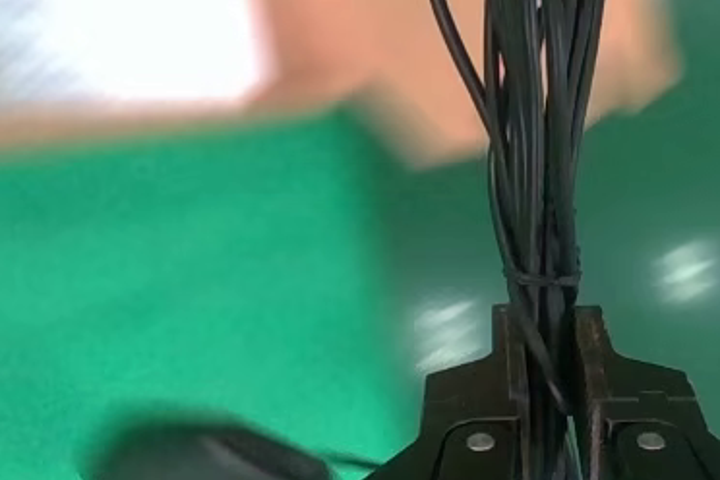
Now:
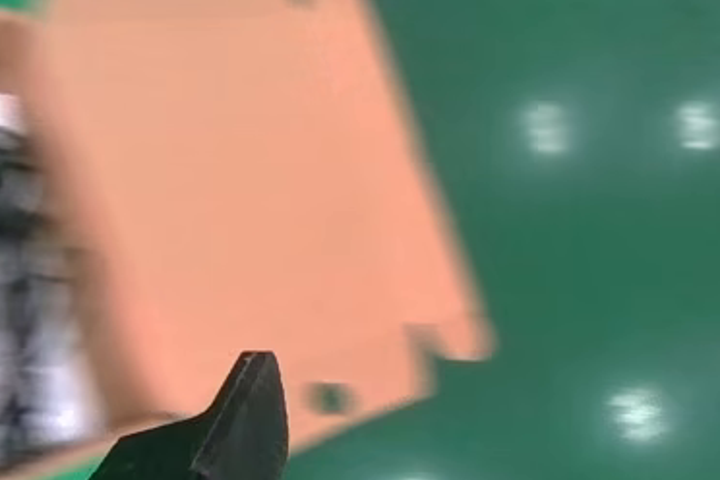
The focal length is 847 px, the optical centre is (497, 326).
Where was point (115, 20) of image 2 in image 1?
out of view
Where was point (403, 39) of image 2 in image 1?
out of view
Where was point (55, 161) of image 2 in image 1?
out of view
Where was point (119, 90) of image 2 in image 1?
out of view
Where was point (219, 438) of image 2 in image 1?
on the gripper
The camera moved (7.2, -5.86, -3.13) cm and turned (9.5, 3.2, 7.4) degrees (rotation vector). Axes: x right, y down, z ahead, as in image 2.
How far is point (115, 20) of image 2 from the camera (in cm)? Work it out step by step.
In image 1: out of view, so can't triangulate
Depth by eye ≈ 50.0 cm
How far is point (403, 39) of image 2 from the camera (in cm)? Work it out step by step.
In image 1: out of view, so can't triangulate
Depth by eye ≈ 73.4 cm
